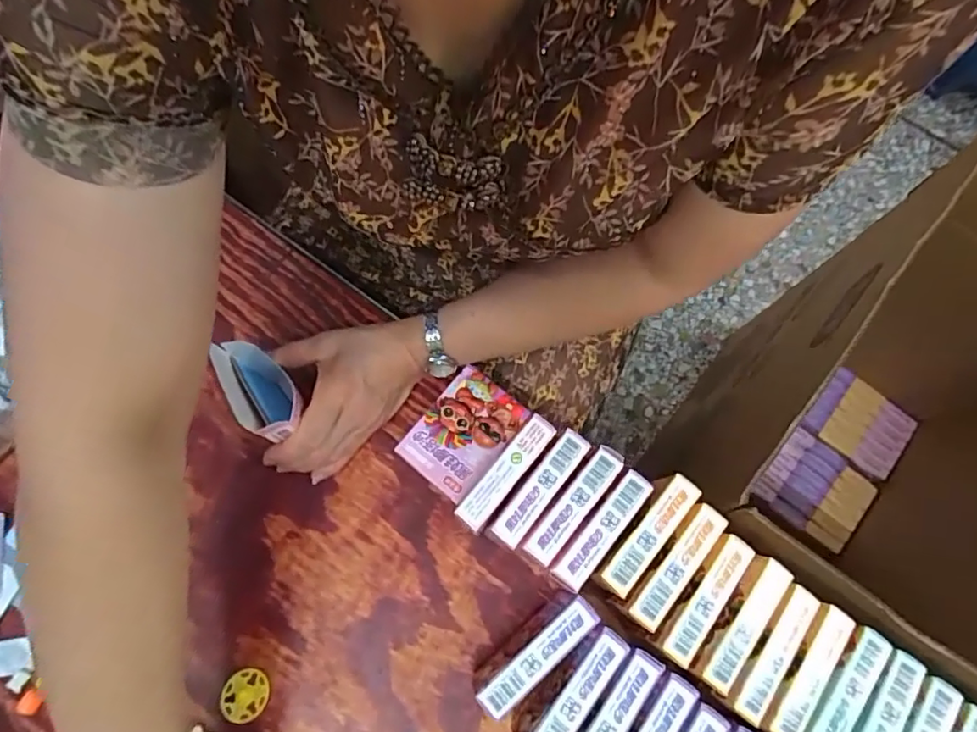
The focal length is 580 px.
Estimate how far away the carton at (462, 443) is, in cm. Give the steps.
Edges: (500, 388), (424, 478)
Actual span ≈ 9.5 cm
Span in the image = sqrt((500 - 424)^2 + (478 - 388)^2) = 118 px
Depth = focal length * actual span / span in the image = 580 * 9.5 / 118 = 46.7 cm
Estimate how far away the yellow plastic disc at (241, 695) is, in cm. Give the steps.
Edges: (245, 667), (245, 724)
Actual span ≈ 4.1 cm
Span in the image = 724 - 667 = 57 px
Depth = focal length * actual span / span in the image = 580 * 4.1 / 57 = 41.7 cm
